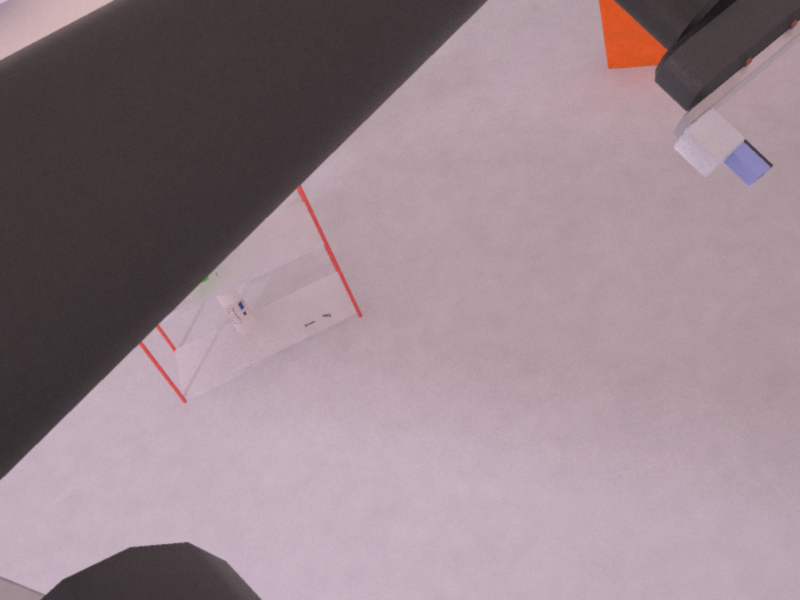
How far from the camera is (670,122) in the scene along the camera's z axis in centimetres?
236.0

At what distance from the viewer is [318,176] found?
278.7 cm

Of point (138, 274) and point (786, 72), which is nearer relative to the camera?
point (138, 274)

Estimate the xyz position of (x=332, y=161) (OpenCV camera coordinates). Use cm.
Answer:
(-25.3, -51.9, 283.7)

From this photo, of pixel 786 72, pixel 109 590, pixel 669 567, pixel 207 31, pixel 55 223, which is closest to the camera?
pixel 55 223

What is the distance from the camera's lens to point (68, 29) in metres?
0.195

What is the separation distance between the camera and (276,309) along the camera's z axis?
2.254 meters

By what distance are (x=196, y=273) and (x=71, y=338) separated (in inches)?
1.74

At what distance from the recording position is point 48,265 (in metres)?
0.154

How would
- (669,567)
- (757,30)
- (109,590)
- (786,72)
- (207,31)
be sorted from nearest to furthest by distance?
(207,31)
(109,590)
(757,30)
(669,567)
(786,72)

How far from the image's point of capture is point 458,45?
3.238 meters

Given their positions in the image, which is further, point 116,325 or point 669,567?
point 669,567

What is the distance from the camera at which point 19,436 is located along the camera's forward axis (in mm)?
157

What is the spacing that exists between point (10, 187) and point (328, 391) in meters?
1.828

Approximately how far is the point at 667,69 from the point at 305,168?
247 mm

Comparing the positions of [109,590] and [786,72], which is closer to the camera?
[109,590]

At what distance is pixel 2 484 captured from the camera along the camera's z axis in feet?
6.833

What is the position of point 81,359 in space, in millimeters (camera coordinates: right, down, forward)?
(-69, 13, 164)

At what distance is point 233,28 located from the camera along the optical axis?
204mm

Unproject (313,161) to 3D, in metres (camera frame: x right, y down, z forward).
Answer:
(-0.027, -0.043, 0.238)

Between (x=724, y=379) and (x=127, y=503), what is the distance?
56.69 inches

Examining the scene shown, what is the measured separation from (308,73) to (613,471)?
146.1 cm
